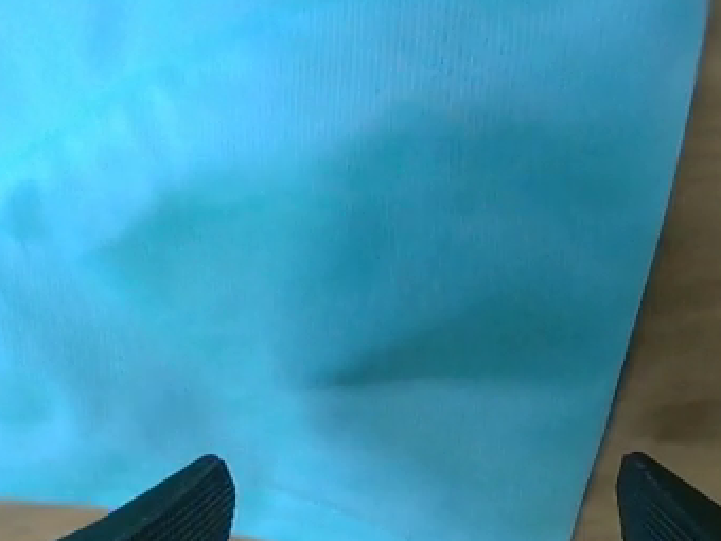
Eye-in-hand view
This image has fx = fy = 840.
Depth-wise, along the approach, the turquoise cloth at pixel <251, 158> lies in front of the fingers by 3.5 cm.
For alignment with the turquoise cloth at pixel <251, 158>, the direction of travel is left.
